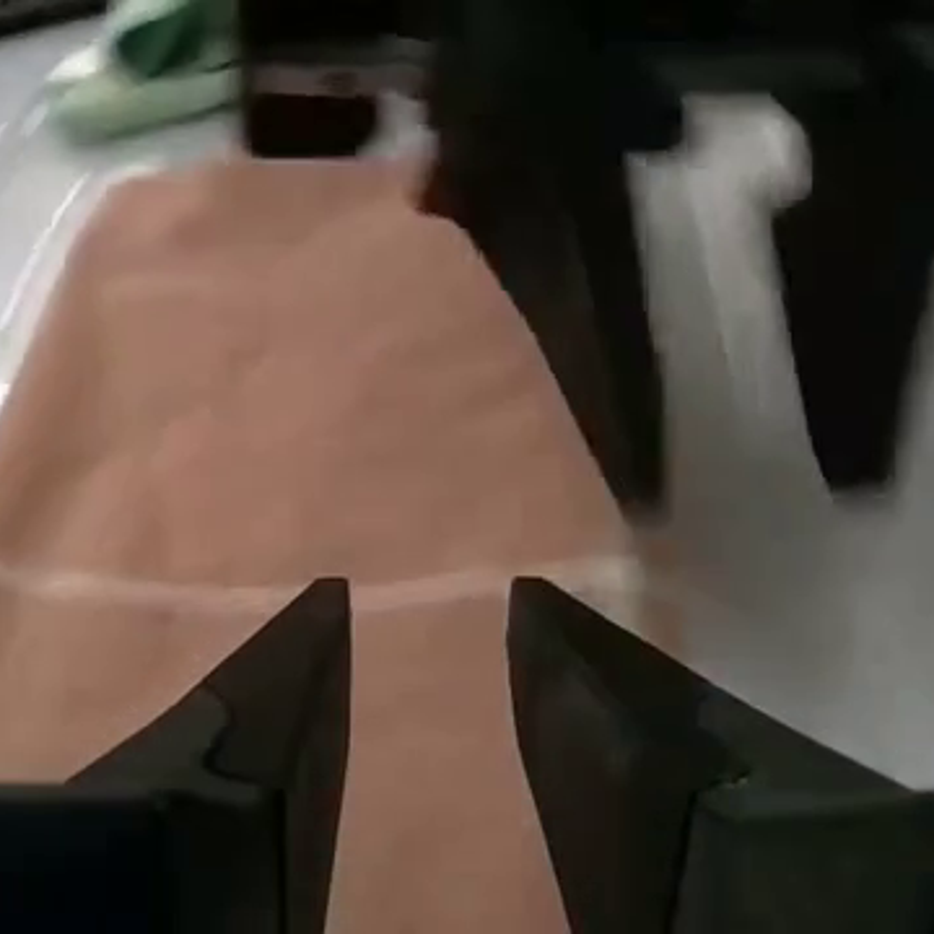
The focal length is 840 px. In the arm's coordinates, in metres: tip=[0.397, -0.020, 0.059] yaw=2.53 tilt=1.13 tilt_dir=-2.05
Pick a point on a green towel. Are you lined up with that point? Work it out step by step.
Green towel: at (156, 76)
Where the gripper would land if lowered vertically: (512, 812)
Offset right in the image ~ -0.121 m
Offset up in the image ~ 0.344 m
Image right, in the arm's axes = (cos(yaw), sin(yaw)) = (cos(2.53), sin(2.53)) = (-0.819, 0.574)
Image up, in the arm's axes = (-sin(yaw), cos(yaw)) = (-0.574, -0.819)
Move = offset right * image right + offset up * image up = -0.121 * (-0.819, 0.574) + 0.344 * (-0.574, -0.819) = (-0.098, -0.351) m
New position = tip + move = (0.397, -0.020) + (-0.098, -0.351) = (0.299, -0.371) m
Distance to move = sqrt((-0.098)**2 + (-0.351)**2) = 0.364 m
Lined up (within 0.02 m)? 0.364 >= 0.02, so no
